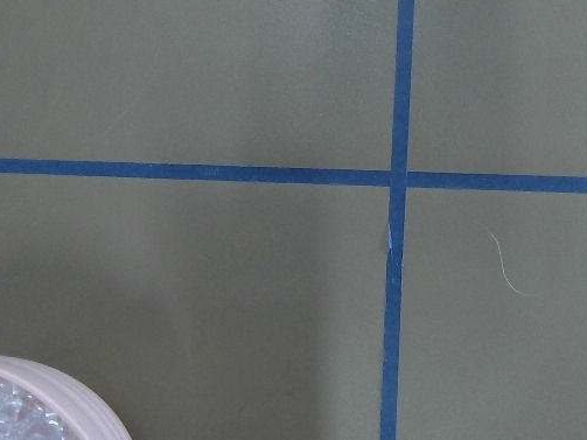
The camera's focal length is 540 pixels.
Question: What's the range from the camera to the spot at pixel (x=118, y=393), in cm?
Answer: It's roughly 36 cm from the lens.

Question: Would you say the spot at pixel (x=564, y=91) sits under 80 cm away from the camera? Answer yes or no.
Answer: yes

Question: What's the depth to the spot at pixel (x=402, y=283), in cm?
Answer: It's roughly 34 cm from the lens.

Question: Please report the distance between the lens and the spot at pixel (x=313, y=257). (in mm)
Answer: I'd estimate 346 mm.

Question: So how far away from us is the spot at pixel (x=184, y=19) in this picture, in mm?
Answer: Close to 360 mm.

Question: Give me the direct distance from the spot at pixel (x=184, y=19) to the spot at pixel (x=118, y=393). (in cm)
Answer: Roughly 25 cm.

